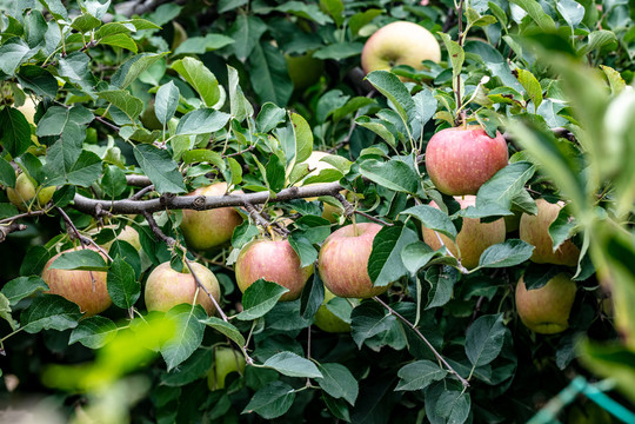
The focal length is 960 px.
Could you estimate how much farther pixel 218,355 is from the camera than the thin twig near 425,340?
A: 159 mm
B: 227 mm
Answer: B
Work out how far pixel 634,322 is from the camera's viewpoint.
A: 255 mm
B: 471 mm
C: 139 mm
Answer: B
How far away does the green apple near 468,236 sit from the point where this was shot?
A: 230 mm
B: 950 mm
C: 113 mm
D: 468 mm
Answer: B
